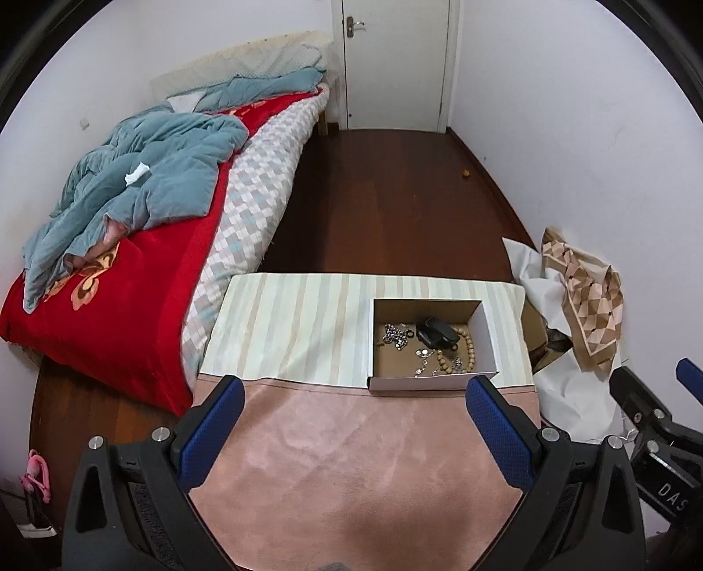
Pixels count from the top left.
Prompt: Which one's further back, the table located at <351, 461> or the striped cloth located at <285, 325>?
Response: the striped cloth

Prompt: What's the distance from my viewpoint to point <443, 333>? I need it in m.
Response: 0.377 m

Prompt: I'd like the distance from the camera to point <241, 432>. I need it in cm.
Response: 34.4 cm

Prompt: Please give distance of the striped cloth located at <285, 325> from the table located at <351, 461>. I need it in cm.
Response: 24.7 cm

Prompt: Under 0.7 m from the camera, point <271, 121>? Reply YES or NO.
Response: NO

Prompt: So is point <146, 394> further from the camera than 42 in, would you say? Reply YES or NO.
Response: NO

